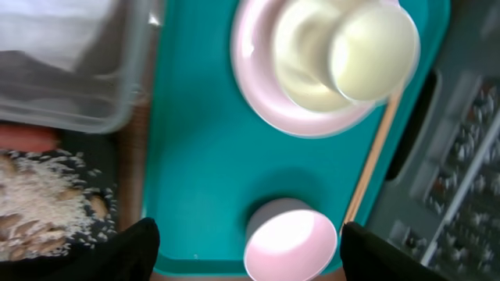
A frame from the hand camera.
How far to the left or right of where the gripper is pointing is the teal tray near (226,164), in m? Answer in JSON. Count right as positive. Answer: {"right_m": -0.028}
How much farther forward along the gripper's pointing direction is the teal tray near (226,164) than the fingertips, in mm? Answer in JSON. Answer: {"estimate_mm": 189}
